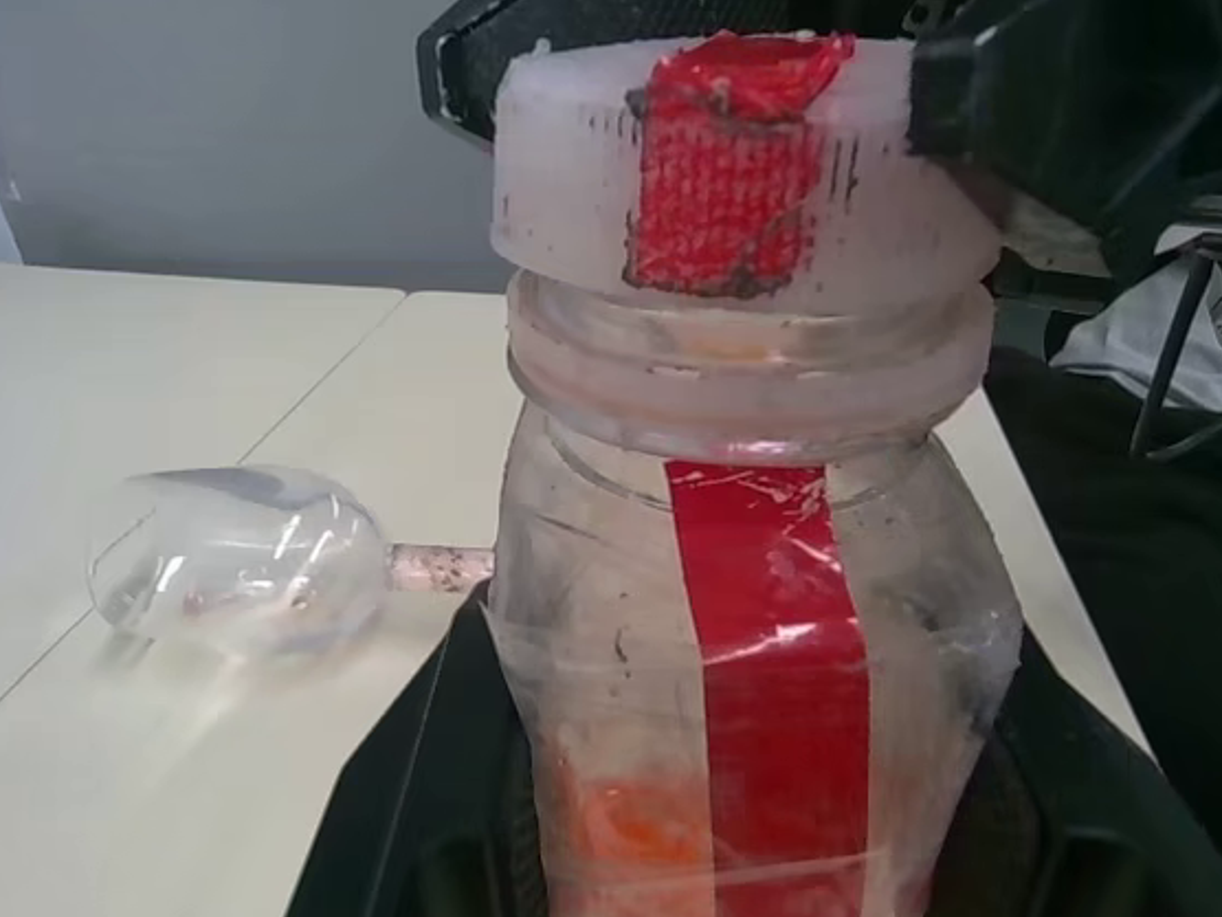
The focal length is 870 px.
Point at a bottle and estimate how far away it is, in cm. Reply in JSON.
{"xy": [754, 614], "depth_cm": 5.8}
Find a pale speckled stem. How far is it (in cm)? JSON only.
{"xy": [423, 568], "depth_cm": 28.6}
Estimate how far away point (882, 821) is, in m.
0.06
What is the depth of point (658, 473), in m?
0.06
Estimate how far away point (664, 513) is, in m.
0.06
